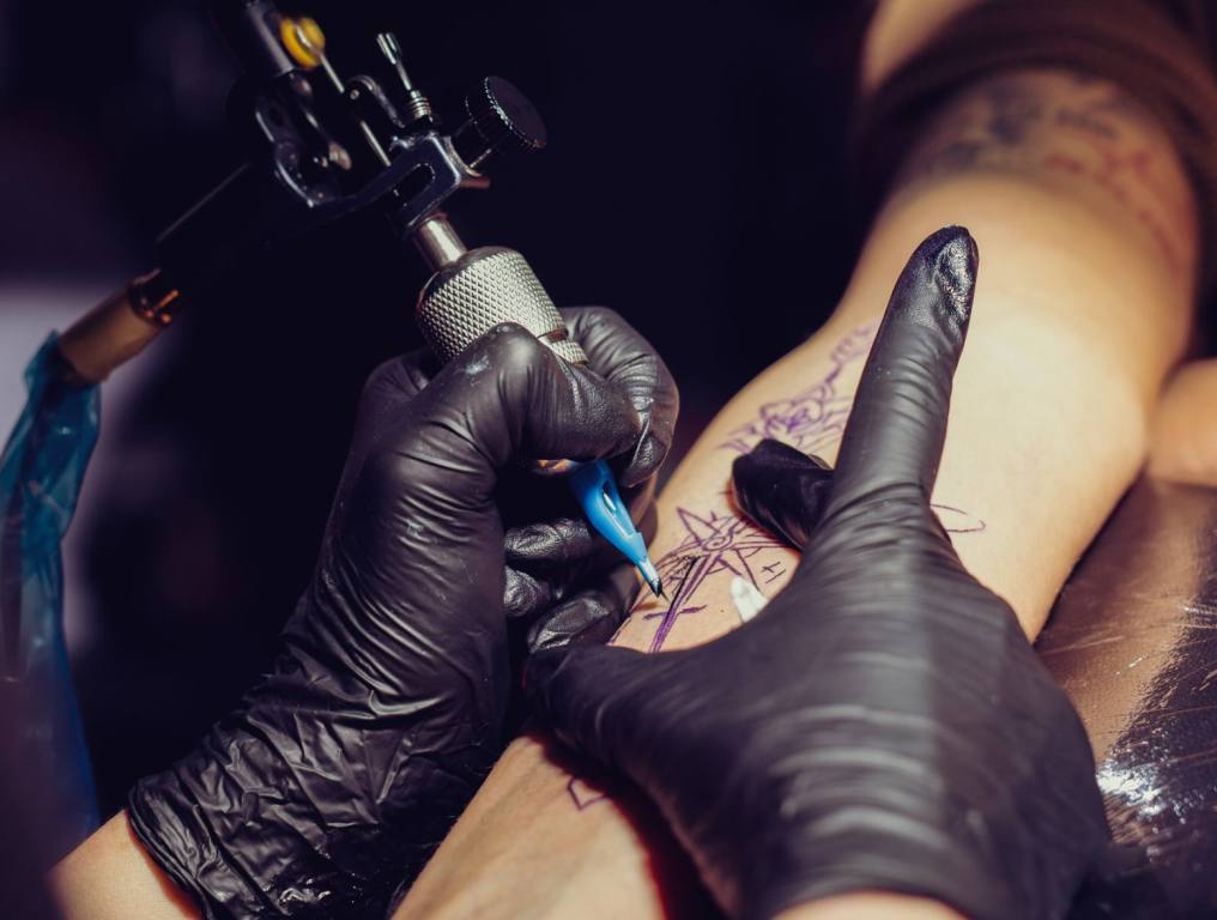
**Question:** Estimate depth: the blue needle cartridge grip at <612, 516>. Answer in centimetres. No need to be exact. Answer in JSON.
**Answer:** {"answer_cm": 32}

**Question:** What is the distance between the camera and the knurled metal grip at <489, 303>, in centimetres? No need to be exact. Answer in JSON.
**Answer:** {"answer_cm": 31}

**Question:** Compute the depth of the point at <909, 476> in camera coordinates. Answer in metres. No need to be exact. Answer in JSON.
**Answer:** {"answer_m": 0.28}

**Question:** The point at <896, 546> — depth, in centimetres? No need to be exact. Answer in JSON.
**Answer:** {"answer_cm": 28}

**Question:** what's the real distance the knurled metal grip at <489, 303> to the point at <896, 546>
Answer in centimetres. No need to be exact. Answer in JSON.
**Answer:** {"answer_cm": 11}

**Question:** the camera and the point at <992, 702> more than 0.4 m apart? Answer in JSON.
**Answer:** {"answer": false}

